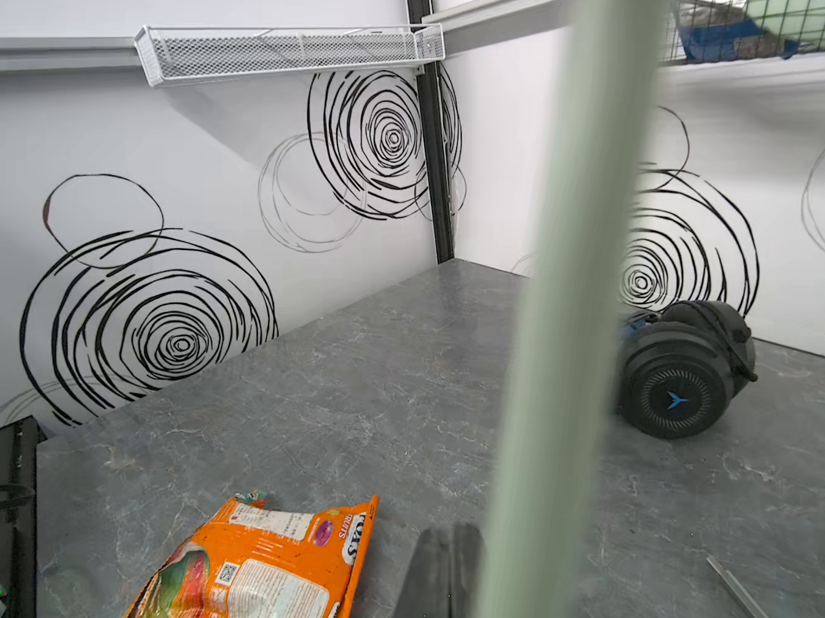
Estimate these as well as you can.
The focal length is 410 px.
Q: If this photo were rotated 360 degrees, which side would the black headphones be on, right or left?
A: right
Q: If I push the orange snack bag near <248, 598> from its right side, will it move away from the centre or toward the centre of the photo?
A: away from the centre
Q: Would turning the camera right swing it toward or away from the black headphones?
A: toward
